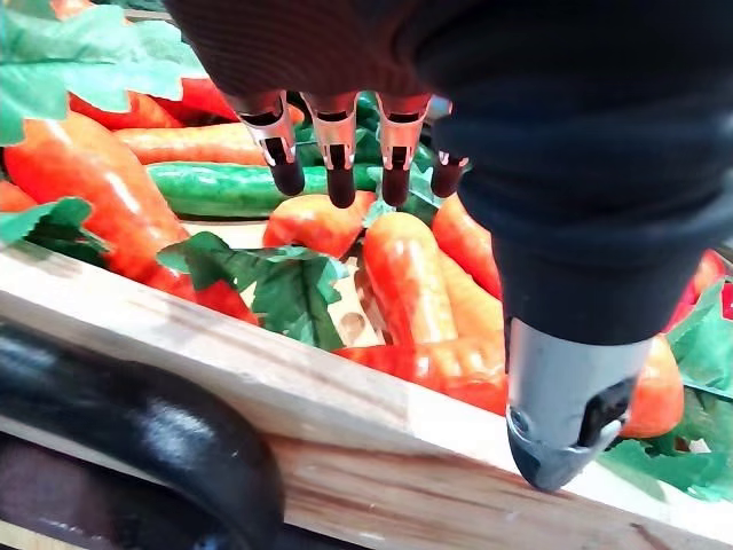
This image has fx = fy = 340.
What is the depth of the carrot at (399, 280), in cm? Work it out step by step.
Physical size ≈ 3.9 cm
Opposite edges: (373, 287), (440, 271)
Apparent size = √((440 − 373)² + (287 − 271)²) = 69 px
Depth = focal length × physical size ÷ apparent size = 340 × 3.9 ÷ 69 = 19.2 cm
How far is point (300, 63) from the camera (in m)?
0.071
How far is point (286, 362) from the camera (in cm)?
9.4
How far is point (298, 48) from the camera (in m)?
0.067
